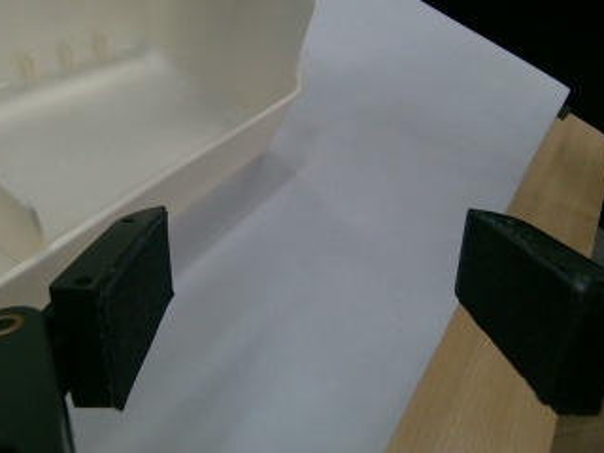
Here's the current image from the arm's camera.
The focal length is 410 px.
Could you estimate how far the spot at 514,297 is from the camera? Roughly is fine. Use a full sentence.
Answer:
The spot at 514,297 lies at roughly 9 cm from the camera.
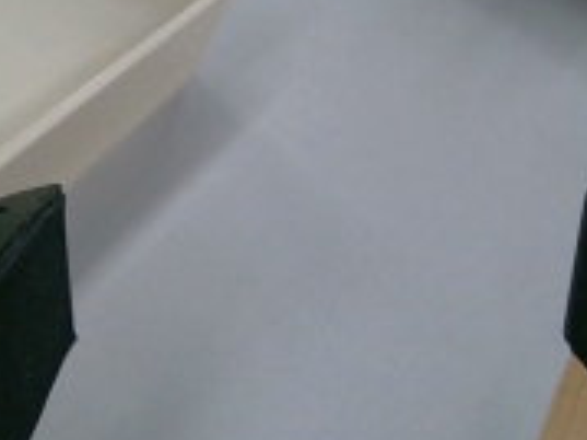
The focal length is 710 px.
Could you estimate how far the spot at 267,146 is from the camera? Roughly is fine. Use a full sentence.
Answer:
The spot at 267,146 lies at roughly 23 cm from the camera.
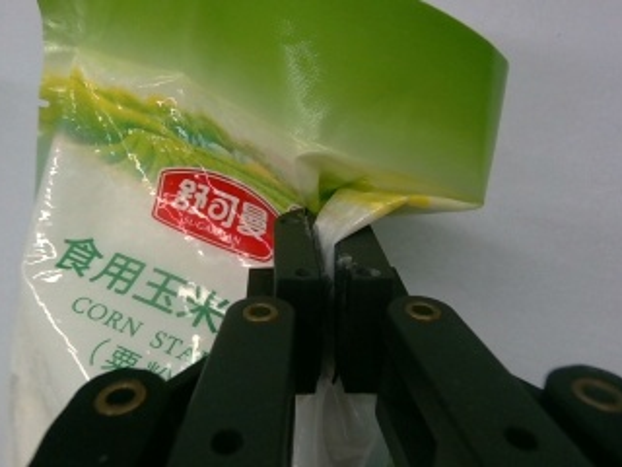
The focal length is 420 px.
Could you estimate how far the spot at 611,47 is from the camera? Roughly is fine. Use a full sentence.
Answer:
The spot at 611,47 lies at roughly 15 cm from the camera.
